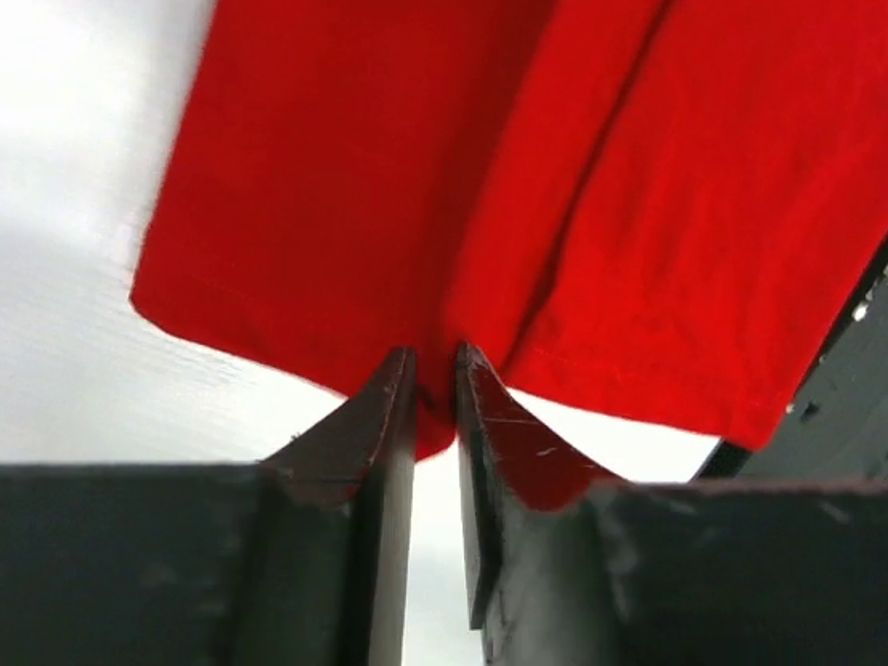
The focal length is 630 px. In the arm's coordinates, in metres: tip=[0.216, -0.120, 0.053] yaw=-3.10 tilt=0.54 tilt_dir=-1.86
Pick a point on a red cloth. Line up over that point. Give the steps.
Red cloth: at (609, 143)
Spot straight below the gripper: (410, 301)
Error right in the image ≈ 0.061 m
Error up in the image ≈ 0.044 m
Image right, in the arm's axes = (cos(yaw), sin(yaw)) = (cos(-3.10), sin(-3.10)) = (-0.999, -0.042)
Image up, in the arm's axes = (-sin(yaw), cos(yaw)) = (0.042, -0.999)
Move = error right × image right + error up × image up = 0.061 × (-0.999, -0.042) + 0.044 × (0.042, -0.999) = (-0.059, -0.047) m
Goal = tip + move = (0.216, -0.120) + (-0.059, -0.047) = (0.157, -0.167) m
Distance to move = √((-0.059)² + (-0.047)²) = 0.075 m
Lined up before the move (within 0.02 m)? 0.075 ≥ 0.02, so no
